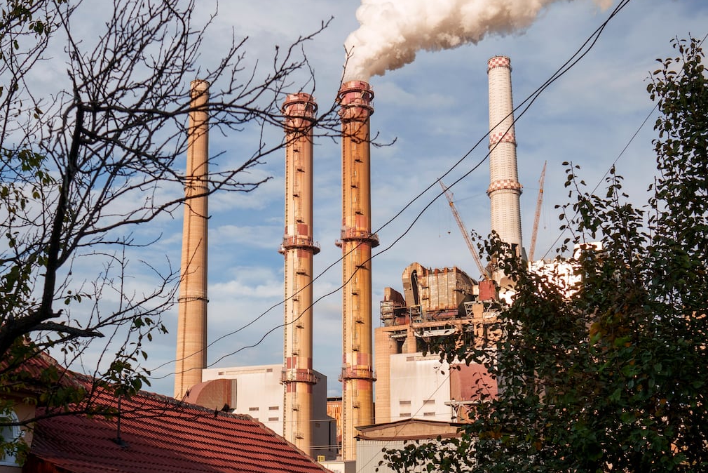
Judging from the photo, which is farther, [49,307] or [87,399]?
[87,399]

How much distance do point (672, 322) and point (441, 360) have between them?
340 centimetres

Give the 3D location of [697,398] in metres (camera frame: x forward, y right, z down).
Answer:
(8.00, 3.00, 1.42)

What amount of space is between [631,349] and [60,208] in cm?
492

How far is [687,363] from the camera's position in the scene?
26.0 feet

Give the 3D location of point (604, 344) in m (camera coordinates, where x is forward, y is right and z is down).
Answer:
(8.69, 2.39, 1.03)

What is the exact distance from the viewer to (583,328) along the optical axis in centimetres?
996

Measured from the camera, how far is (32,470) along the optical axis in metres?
14.2

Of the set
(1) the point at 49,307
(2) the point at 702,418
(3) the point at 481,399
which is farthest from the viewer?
(3) the point at 481,399

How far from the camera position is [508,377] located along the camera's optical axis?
33.4 feet

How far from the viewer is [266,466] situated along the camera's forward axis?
70.1 ft

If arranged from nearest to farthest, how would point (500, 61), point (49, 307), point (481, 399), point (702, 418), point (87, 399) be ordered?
point (49, 307) < point (87, 399) < point (702, 418) < point (481, 399) < point (500, 61)

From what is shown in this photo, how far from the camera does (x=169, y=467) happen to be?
16989 mm

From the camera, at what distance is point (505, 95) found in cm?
5205

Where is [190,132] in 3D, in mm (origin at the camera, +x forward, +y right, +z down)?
(6726, -1237, -781)

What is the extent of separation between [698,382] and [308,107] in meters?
4.23

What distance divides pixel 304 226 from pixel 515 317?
1741 inches

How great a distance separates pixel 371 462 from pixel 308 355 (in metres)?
13.5

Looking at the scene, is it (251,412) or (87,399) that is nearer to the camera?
(87,399)

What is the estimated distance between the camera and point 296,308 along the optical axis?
179 feet

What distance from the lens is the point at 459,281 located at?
58058 millimetres

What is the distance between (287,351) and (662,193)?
4520cm

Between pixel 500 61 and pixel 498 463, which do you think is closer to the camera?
pixel 498 463
